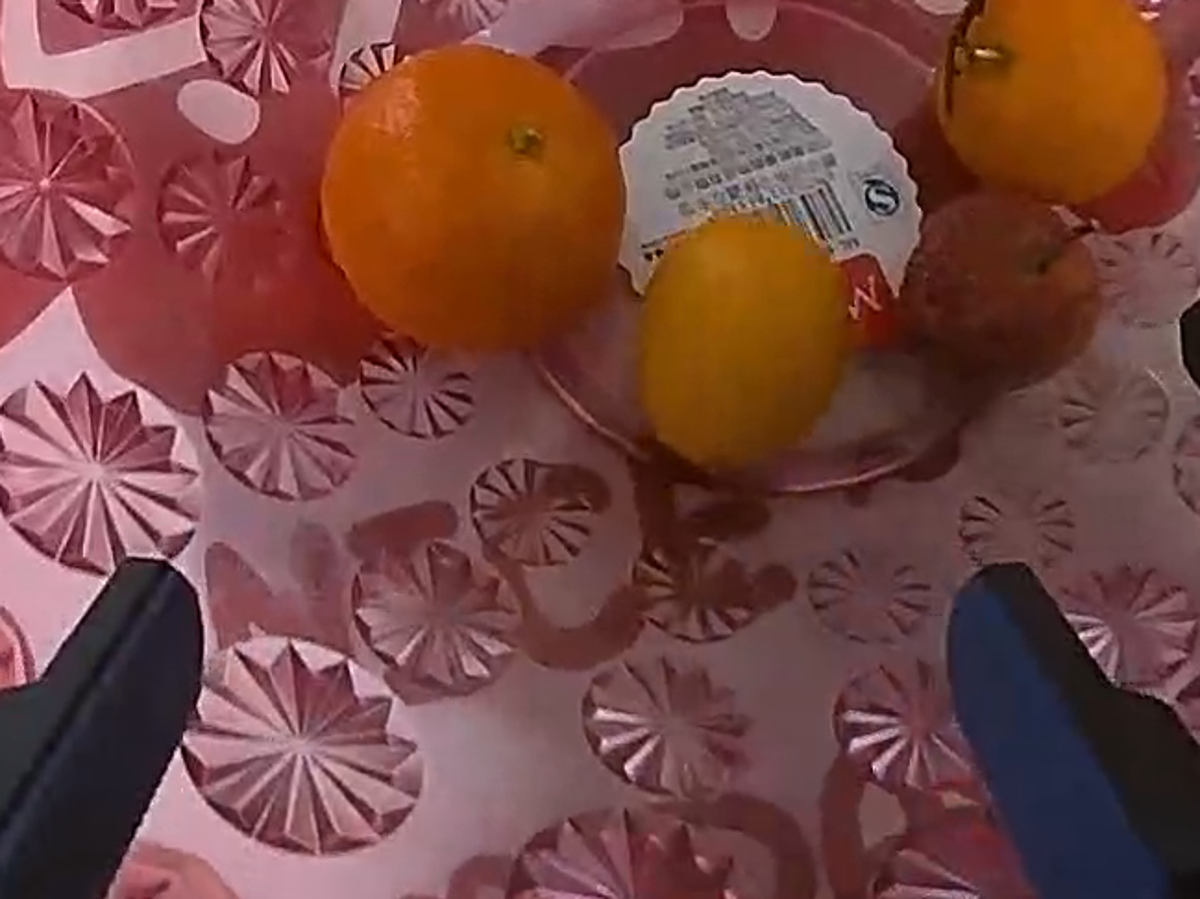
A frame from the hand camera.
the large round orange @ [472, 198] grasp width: 4 cm
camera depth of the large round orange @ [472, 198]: 15 cm
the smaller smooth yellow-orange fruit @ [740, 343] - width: 3 cm
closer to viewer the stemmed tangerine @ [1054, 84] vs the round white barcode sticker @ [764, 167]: the stemmed tangerine
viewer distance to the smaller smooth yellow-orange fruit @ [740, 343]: 15 cm
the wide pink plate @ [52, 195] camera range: 15 cm
